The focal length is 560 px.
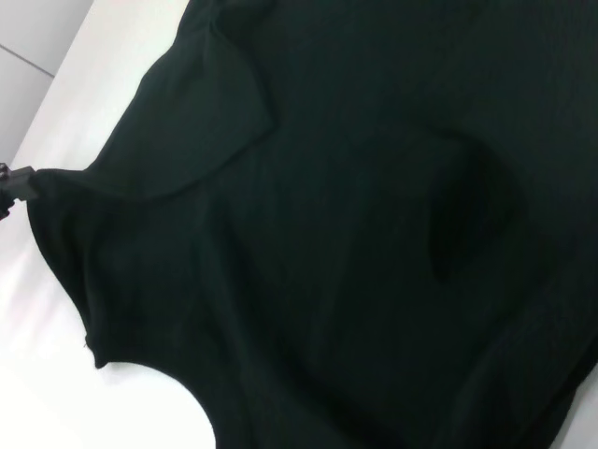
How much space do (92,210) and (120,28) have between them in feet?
0.880

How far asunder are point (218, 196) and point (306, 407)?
0.168 metres

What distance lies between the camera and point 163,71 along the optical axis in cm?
48.8

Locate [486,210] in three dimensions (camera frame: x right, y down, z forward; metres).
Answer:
(0.077, -0.007, 0.240)

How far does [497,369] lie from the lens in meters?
0.214

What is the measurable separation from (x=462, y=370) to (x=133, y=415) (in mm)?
221

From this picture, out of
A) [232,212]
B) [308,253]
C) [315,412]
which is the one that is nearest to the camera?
[315,412]

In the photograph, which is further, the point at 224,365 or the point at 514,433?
the point at 224,365

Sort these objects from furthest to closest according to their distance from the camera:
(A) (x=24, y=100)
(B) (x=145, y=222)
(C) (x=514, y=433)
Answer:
(A) (x=24, y=100) → (B) (x=145, y=222) → (C) (x=514, y=433)

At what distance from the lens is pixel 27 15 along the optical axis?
0.761 metres

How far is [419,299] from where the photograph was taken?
9.69 inches

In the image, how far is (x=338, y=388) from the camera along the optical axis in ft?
0.845

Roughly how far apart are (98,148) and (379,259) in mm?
383

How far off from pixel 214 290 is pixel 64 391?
166 millimetres

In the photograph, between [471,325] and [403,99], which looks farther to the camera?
[403,99]

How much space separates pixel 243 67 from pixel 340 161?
0.143 m

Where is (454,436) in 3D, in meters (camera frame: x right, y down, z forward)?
(0.057, 0.079, 0.216)

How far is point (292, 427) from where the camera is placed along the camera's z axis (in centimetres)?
26.2

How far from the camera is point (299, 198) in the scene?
0.324 metres

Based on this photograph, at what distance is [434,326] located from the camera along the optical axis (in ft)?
0.776

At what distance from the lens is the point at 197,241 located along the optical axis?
376 millimetres

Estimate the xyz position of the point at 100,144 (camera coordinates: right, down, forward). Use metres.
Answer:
(-0.198, -0.080, 0.554)
